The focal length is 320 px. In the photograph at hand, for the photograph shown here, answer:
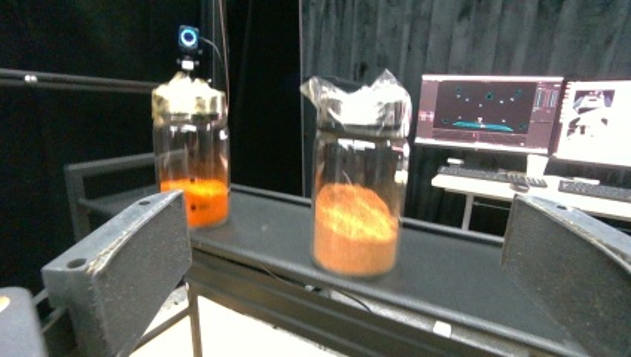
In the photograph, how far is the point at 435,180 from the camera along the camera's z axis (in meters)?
1.526

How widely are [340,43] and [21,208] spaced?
1.956m

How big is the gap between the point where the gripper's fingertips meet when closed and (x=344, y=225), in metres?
0.071

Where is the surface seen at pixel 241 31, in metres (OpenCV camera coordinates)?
(-0.307, -0.611, 1.345)

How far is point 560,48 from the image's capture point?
1.644m

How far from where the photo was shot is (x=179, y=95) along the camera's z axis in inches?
9.40

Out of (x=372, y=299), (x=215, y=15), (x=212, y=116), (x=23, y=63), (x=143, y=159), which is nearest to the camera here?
(x=372, y=299)

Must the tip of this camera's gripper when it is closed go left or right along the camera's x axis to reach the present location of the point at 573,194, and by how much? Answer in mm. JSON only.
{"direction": "right", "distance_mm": 1042}

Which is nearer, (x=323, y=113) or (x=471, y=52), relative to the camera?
(x=323, y=113)

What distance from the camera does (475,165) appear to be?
182.4 cm

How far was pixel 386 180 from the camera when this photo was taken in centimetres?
17.9

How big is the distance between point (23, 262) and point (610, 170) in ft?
7.757

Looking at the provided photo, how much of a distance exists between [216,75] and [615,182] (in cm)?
188.4

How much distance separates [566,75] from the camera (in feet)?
5.386

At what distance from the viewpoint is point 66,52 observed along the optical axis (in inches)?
39.35

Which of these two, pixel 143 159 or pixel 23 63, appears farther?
pixel 23 63

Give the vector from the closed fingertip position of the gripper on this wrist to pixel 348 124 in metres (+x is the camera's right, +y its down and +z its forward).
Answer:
(0.010, -0.036, 0.065)

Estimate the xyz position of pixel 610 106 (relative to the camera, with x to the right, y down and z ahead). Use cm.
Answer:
(129.3, -31.6, 140.9)

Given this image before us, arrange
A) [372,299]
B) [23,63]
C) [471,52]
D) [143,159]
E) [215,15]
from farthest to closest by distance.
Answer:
[471,52]
[215,15]
[23,63]
[143,159]
[372,299]

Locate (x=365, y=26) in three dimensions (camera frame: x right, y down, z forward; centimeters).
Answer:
(33.2, -101.7, 215.0)

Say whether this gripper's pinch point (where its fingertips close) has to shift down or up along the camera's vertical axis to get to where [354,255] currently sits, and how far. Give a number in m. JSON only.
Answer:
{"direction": "down", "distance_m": 0.036}

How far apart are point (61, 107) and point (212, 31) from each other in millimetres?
613

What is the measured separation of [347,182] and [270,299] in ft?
0.527

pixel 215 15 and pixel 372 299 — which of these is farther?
pixel 215 15

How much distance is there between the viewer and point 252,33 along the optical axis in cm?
136.2

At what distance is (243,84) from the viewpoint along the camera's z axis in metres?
1.414

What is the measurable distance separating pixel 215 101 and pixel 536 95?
70.93 inches
